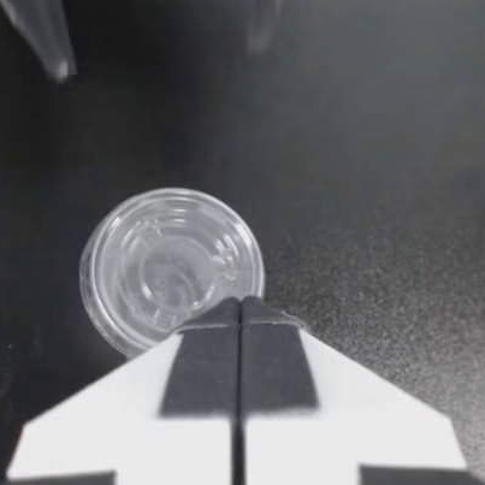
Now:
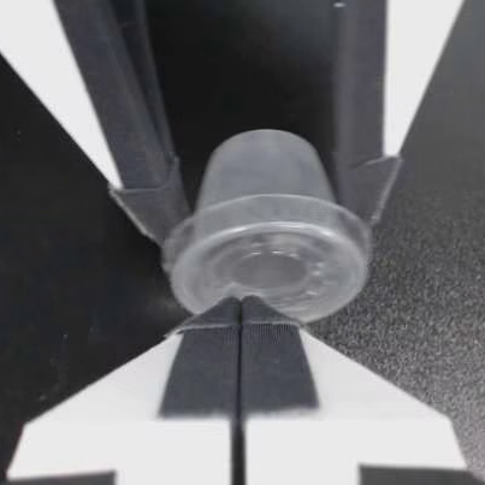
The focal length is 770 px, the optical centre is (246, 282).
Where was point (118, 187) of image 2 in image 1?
moved
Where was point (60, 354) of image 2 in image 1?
[5, 362]
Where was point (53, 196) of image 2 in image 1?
[3, 221]
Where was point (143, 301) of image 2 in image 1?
[82, 316]
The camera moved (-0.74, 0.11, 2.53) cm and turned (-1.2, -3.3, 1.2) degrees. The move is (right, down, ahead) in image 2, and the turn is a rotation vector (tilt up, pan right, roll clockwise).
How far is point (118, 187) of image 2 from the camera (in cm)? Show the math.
Same point in image 1: it moved, so can't triangulate
Estimated depth ≈ 14.5 cm
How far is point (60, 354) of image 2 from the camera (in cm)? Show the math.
Same point in image 1: (5, 362)
Lens distortion: small
Corrected for the turn = (5, 362) rotated by (1.2, 3.3, -1.2) degrees = (55, 349)
Shift in x = 55 - 60 = -5 px, too small to triangulate
Estimated depth ≈ 17.7 cm
